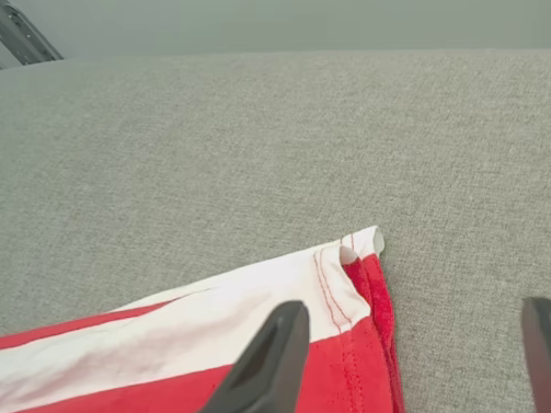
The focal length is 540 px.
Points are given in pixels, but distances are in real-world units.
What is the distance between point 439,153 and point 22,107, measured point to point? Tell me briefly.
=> About 14.3 in apart.
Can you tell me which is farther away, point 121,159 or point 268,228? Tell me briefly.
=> It would be point 121,159.
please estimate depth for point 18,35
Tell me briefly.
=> That's 44.1 in.
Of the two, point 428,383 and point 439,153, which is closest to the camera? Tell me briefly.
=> Point 428,383, it seems.
